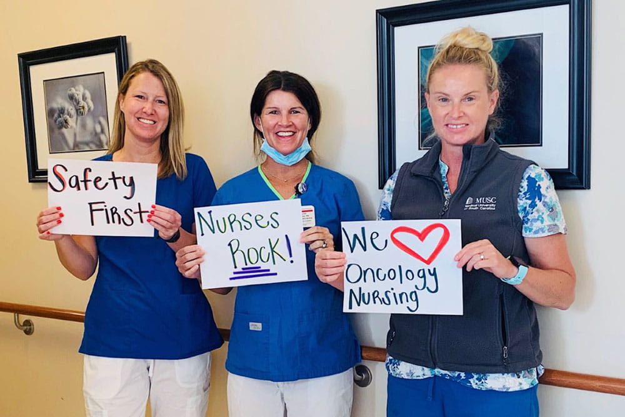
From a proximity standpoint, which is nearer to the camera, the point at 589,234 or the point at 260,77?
the point at 589,234

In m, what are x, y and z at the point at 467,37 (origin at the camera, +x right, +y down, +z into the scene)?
(0.38, -0.42, 1.41)

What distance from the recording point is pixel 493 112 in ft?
4.88

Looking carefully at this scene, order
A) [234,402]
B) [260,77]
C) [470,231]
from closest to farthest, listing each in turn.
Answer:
[470,231]
[234,402]
[260,77]

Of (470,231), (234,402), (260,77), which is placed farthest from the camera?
(260,77)

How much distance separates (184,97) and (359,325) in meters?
1.02

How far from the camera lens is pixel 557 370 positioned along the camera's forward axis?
1543 mm

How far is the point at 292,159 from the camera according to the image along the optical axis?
1.65 m

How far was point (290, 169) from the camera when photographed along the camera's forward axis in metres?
1.67

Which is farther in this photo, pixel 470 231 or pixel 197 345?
pixel 197 345

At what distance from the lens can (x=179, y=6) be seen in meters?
2.06

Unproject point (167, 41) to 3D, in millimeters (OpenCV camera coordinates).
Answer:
(-527, -608, 2100)

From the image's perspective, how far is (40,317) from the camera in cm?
246

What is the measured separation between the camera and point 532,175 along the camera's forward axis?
131 centimetres

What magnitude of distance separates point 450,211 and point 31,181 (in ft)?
6.04

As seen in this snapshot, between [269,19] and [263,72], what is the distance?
174 millimetres

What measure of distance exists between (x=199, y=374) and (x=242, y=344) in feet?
0.75

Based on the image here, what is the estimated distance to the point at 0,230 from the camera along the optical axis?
2.56m

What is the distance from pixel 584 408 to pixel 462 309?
0.53 metres

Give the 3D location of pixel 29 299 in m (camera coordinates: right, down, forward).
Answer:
(-1.24, 0.40, 2.52)

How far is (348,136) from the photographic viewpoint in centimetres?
180

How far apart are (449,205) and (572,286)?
336mm

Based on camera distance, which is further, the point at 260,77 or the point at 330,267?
the point at 260,77
